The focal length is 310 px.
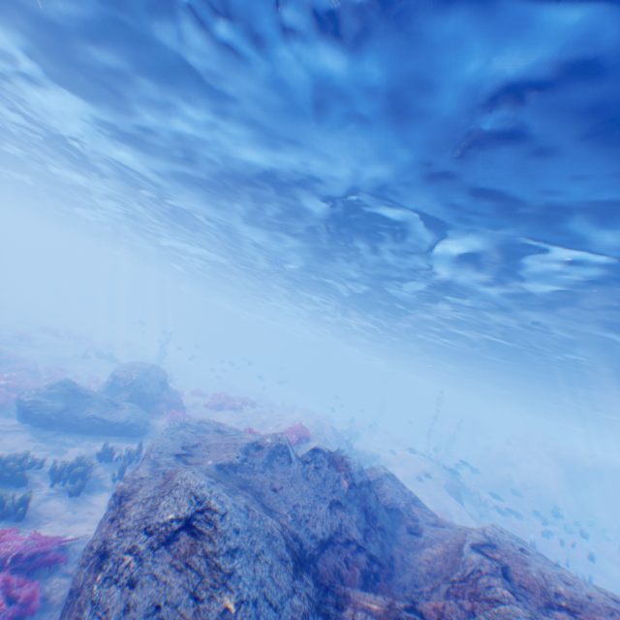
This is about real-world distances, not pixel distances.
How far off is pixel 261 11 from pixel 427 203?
7.03m

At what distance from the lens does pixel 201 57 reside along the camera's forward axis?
335 inches

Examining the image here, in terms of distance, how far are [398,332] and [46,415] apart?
26.3m

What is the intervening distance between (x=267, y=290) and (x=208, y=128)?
947 inches

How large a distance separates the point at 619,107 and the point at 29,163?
33828mm

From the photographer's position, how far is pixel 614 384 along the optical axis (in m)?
20.5

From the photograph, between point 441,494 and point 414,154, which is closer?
point 414,154

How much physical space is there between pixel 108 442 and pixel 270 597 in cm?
1199

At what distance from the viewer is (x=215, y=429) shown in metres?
10.7

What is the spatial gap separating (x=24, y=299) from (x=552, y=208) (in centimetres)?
6414

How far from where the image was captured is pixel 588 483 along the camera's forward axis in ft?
104

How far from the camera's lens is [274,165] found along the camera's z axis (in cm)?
1193

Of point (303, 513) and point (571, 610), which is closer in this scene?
point (571, 610)

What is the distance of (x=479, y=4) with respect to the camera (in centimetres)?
529

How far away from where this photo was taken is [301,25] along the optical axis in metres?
6.71

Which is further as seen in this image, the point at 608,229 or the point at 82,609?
the point at 608,229

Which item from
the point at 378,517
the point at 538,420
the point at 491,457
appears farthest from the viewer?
the point at 538,420

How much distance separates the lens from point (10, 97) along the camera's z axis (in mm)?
14969

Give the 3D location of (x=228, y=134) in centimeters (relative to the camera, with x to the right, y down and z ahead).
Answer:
(-296, -637, 1123)

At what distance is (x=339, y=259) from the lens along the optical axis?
1833 centimetres

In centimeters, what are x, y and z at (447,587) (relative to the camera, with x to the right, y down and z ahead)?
(247, 500, 558)

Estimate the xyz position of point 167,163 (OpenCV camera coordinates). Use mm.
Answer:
(-7004, -7194, 15195)

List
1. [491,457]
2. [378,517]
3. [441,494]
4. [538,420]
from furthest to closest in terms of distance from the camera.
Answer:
[538,420] → [491,457] → [441,494] → [378,517]
